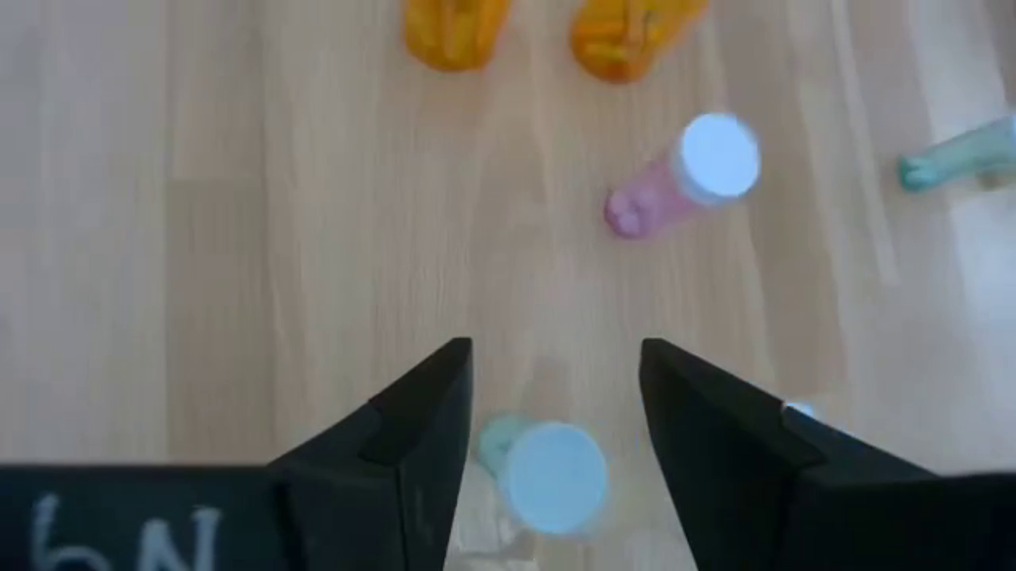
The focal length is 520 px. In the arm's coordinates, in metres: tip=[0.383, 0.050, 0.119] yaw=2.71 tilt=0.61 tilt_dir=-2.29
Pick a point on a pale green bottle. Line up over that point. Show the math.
Pale green bottle: at (540, 473)
Going straight down, the gripper lands at: (491, 382)
Gap right in the image ≈ 0.002 m
Gap up in the image ≈ -0.023 m
Image right, in the arm's axes = (cos(yaw), sin(yaw)) = (cos(2.71), sin(2.71)) = (-0.908, 0.418)
Image up, in the arm's axes = (-sin(yaw), cos(yaw)) = (-0.418, -0.908)
Move = gap right * image right + gap up * image up = 0.002 * (-0.908, 0.418) + (-0.023) * (-0.418, -0.908) = (0.008, 0.022) m
New position = tip + move = (0.383, 0.050) + (0.008, 0.022) = (0.391, 0.072) m
Length of the move = sqrt(0.008^2 + 0.022^2) = 0.023 m
Lined up to begin with (within 0.02 m)? 0.023 >= 0.02, so no
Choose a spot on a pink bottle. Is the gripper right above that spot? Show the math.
Pink bottle: at (683, 180)
Going straight down, the gripper lands at: (491, 382)
Gap right in the image ≈ 0.048 m
Gap up in the image ≈ 0.058 m
Image right, in the arm's axes = (cos(yaw), sin(yaw)) = (cos(2.71), sin(2.71)) = (-0.908, 0.418)
Image up, in the arm's axes = (-sin(yaw), cos(yaw)) = (-0.418, -0.908)
Move = gap right * image right + gap up * image up = 0.048 * (-0.908, 0.418) + 0.058 * (-0.418, -0.908) = (-0.068, -0.033) m
New position = tip + move = (0.383, 0.050) + (-0.068, -0.033) = (0.315, 0.017) m
Length of the move = sqrt((-0.068)^2 + (-0.033)^2) = 0.076 m
Lined up (within 0.02 m)? 0.076 >= 0.02, so no
